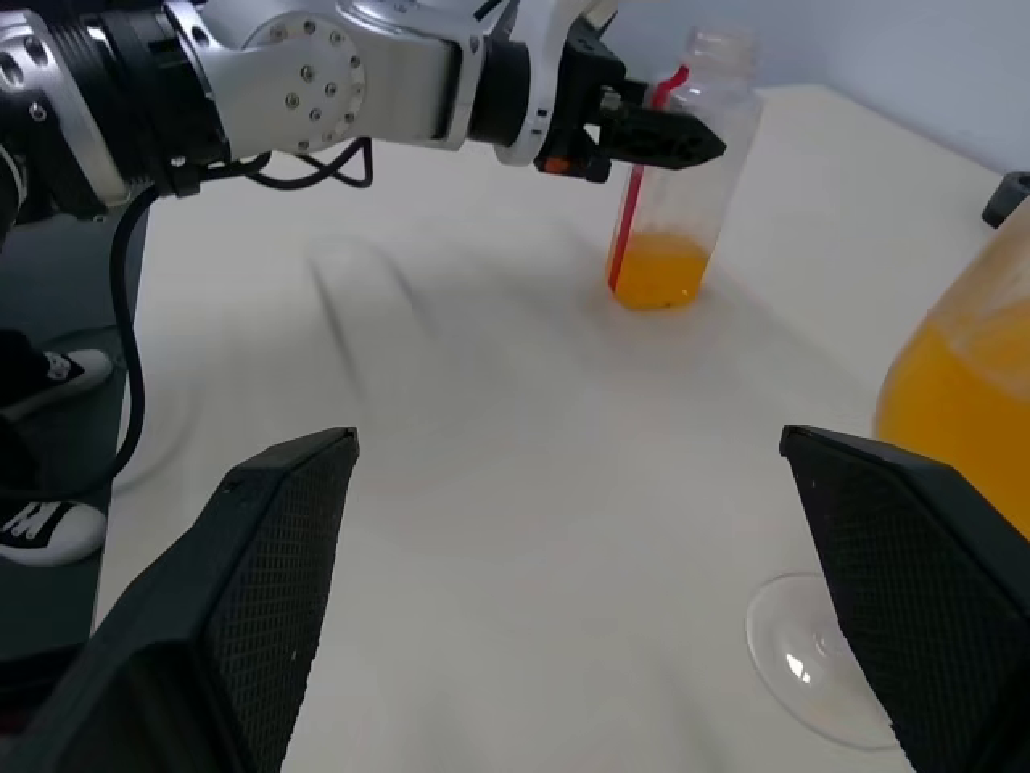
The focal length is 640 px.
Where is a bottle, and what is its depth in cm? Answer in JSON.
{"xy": [673, 210], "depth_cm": 36.2}
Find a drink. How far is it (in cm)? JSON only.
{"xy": [663, 266], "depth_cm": 38.6}
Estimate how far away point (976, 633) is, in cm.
6.2
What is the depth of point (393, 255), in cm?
42.5
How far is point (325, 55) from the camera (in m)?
0.256
